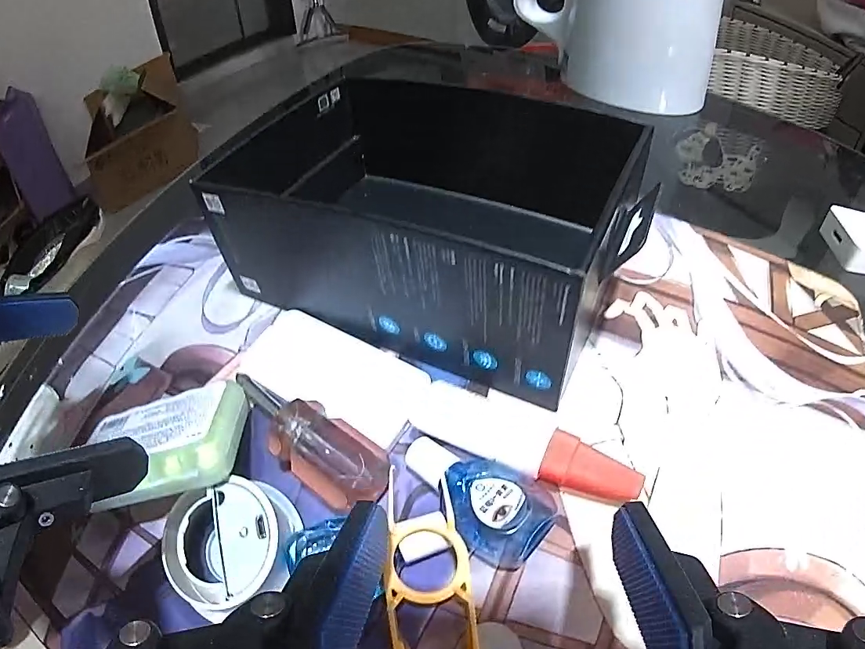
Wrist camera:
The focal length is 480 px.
**From the middle of the image, which direction, right or left, should a sideways sweep go so that it reaches the border having never met the small white cube located at column 861, row 250?**
left

**In a Ken Burns effect going from the orange cap located at column 587, row 465 to the small white cube located at column 861, row 250, does the view drift left or right?**
right

